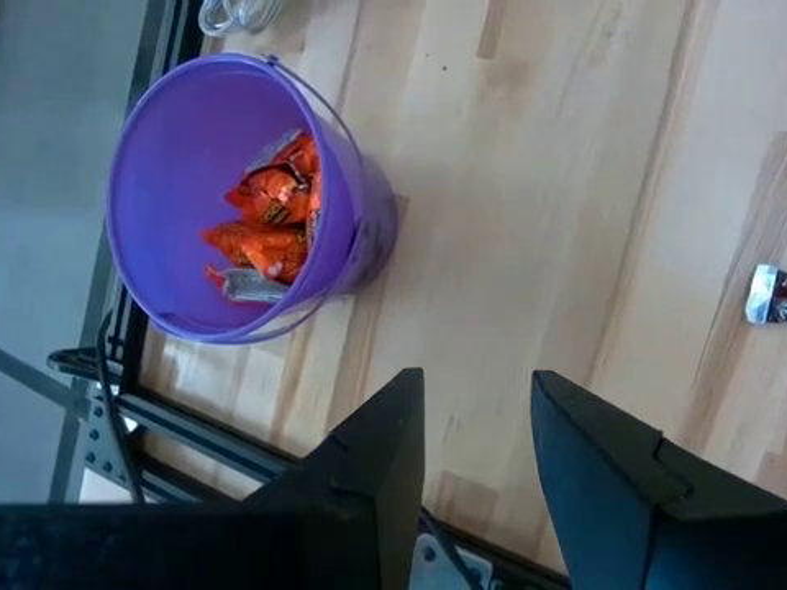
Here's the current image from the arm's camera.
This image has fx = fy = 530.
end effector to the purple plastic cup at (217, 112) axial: 23.2 centimetres.
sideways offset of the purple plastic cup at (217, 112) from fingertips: 13.7 centimetres left.
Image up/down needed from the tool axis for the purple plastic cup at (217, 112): Up.
